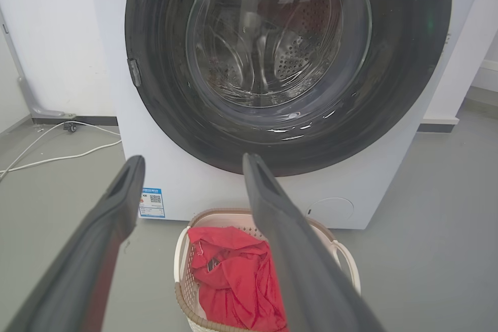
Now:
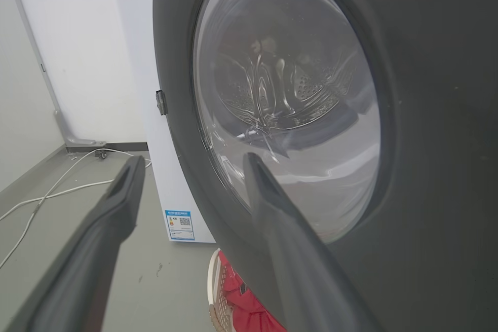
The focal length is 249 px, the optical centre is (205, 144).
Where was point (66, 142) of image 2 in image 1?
[32, 113]
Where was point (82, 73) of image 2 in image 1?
[50, 37]
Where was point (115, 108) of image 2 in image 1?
[86, 78]
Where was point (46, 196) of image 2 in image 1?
[8, 169]
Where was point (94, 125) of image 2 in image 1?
[63, 96]
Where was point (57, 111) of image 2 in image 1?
[21, 78]
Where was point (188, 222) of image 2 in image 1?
[158, 200]
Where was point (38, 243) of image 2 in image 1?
out of view
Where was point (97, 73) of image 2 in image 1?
[67, 39]
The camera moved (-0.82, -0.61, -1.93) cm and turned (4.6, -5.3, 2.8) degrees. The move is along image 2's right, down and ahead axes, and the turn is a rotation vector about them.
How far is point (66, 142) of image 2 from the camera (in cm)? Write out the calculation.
Match in image 1: (32, 113)
Lens distortion: small
Corrected for the turn = (32, 113) rotated by (-4.6, 5.3, -2.8) degrees = (64, 142)
Shift in x = 64 − 66 = -2 px, too small to triangulate
Estimated depth ≈ 126.8 cm
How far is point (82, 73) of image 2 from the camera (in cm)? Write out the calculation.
Match in image 1: (50, 37)
Lens distortion: small
Corrected for the turn = (50, 37) rotated by (-4.6, 5.3, -2.8) degrees = (80, 71)
Shift in x = 80 − 82 = -2 px, too small to triangulate
Estimated depth ≈ 110.3 cm
